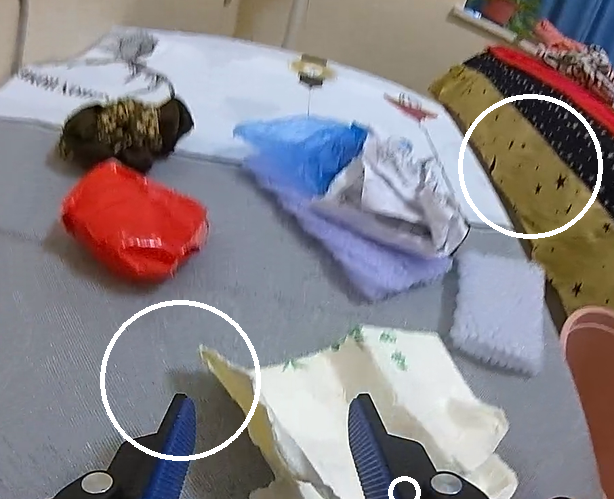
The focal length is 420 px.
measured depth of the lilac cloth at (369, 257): 23.4 cm
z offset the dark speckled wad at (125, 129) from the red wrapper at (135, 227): 6.3 cm
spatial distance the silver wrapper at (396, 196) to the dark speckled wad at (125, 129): 17.5 cm
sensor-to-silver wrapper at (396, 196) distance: 24.7 cm
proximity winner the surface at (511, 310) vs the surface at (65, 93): the surface at (511, 310)
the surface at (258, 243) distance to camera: 23.6 cm
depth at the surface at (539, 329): 22.3 cm
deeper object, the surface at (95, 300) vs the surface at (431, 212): the surface at (431, 212)
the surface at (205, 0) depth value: 90.6 cm
